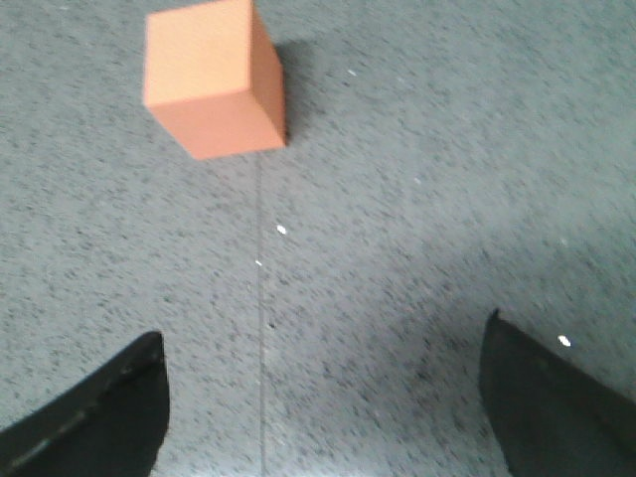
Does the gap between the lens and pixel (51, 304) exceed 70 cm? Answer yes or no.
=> no
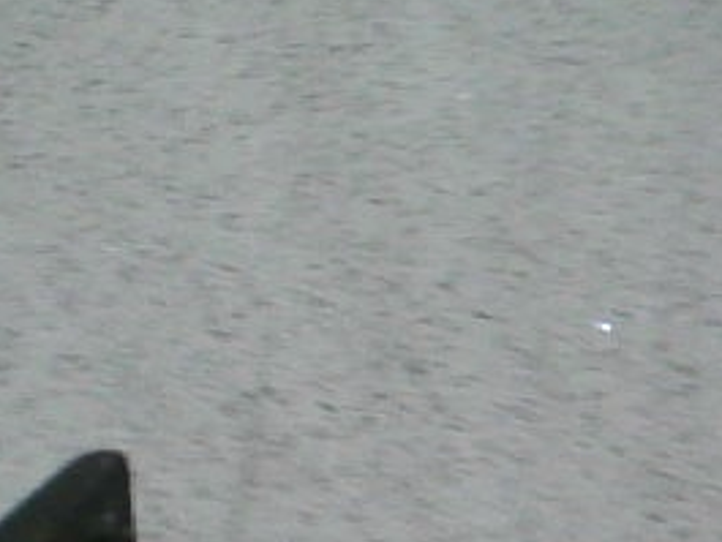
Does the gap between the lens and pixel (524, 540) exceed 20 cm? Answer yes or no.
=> yes
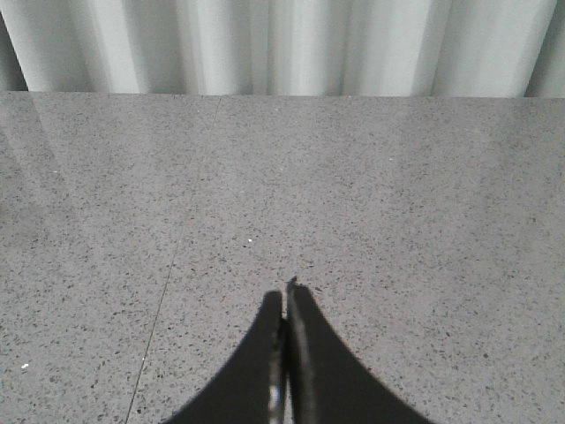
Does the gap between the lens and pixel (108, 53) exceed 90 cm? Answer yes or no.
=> no
